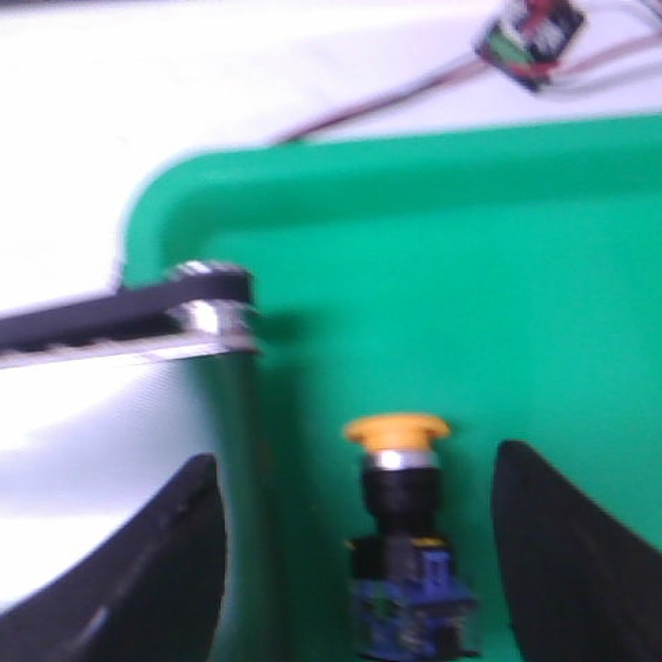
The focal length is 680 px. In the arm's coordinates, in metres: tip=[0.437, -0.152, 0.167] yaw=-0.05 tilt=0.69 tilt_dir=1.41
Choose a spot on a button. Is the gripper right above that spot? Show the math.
Button: pixel (399, 531)
Spot straight below the gripper: (332, 524)
Error right in the picture ≈ 0.021 m
Error up in the picture ≈ -0.003 m
Picture right, in the arm's axes = (cos(yaw), sin(yaw)) = (cos(-0.05), sin(-0.05)) = (0.999, -0.050)
Picture up, in the arm's axes = (-sin(yaw), cos(yaw)) = (0.050, 0.999)
Move = error right × picture right + error up × picture up = 0.021 × (0.999, -0.050) + (-0.003) × (0.050, 0.999) = (0.021, -0.004) m
New position = tip + move = (0.437, -0.152) + (0.021, -0.004) = (0.458, -0.156) m
Length of the move = √(0.021² + (-0.004)²) = 0.021 m
Lined up (within 0.02 m)? 0.021 ≥ 0.02, so no
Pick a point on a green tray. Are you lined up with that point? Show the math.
Green tray: pixel (606, 317)
Spot straight below the gripper: (332, 524)
Error right in the picture ≈ 0.116 m
Error up in the picture ≈ 0.083 m
Picture right, in the arm's axes = (cos(yaw), sin(yaw)) = (cos(-0.05), sin(-0.05)) = (0.999, -0.050)
Picture up, in the arm's axes = (-sin(yaw), cos(yaw)) = (0.050, 0.999)
Move = error right × picture right + error up × picture up = 0.116 × (0.999, -0.050) + 0.083 × (0.050, 0.999) = (0.120, 0.077) m
New position = tip + move = (0.437, -0.152) + (0.120, 0.077) = (0.557, -0.075) m
Length of the move = √(0.120² + 0.077²) = 0.143 m
Lined up (within 0.02 m)? 0.143 ≥ 0.02, so no
